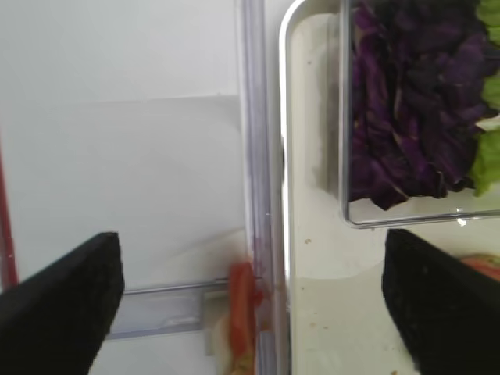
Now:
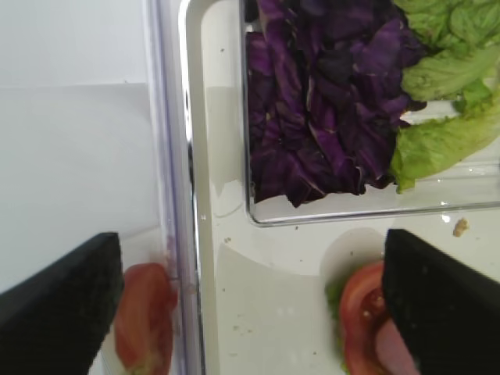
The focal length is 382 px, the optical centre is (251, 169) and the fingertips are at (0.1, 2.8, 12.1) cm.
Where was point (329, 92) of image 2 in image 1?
[415, 101]
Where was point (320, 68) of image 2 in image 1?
[411, 79]
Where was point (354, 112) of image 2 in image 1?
[437, 119]
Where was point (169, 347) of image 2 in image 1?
[255, 342]
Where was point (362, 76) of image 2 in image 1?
[446, 86]
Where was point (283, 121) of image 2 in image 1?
[371, 128]
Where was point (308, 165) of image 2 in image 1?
[392, 170]
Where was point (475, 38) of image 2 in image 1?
out of view
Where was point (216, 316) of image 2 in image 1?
[296, 313]
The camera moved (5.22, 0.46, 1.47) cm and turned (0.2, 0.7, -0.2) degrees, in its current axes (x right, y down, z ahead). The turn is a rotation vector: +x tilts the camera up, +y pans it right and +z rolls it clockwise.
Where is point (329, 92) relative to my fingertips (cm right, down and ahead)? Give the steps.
Match in image 1: (415, 101)
Lens distortion: small
Corrected for the turn = (415, 101) rotated by (-0.2, -0.7, 0.2) degrees = (410, 103)
Parallax in x = 410 - 329 = 81 px
Pixels from centre = 410 - 251 = 159 px
Depth = (focal length × move right - pixels from centre × move ahead) / parallax = (382 × 5.22 - 159 × 1.47) / 81 = (1994.04 - 233.73) / 81 = 1760.31 / 81 = 21.7 cm
Right of the camera = (x - centre x) × depth / focal length = (329 - 251) × 21.7 / 382 = 4.4 cm
Down from the camera = (y - centre y) × depth / focal length = (92 - 169) × 21.7 / 382 = -4.4 cm
From the fingertips = (right, down, depth) - fingertips = (4.4, -4.4, 21.7) - (0.1, 2.8, 12.1) = (4.3, -7.2, 9.6) cm
If I closed now, would that point be between the fingertips? no
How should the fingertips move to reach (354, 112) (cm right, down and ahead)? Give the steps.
Match in image 1: (437, 119)
Lens distortion: small
Corrected for the turn = (437, 119) rotated by (-0.2, -0.7, 0.2) degrees = (431, 121)
Parallax in x = 431 - 354 = 77 px
Pixels from centre = 431 - 251 = 180 px
Depth = (focal length × move right - pixels from centre × move ahead) / parallax = (382 × 5.22 - 180 × 1.47) / 77 = (1994.04 - 264.6) / 77 = 1729.44 / 77 = 22.5 cm
Right of the camera = (x - centre x) × depth / focal length = (354 - 251) × 22.5 / 382 = 6.1 cm
Down from the camera = (y - centre y) × depth / focal length = (112 - 169) × 22.5 / 382 = -3.4 cm
From the fingertips = (right, down, depth) - fingertips = (6.1, -3.4, 22.5) - (0.1, 2.8, 12.1) = (6.0, -6.2, 10.4) cm
If I closed now, would that point be between the fingertips? no
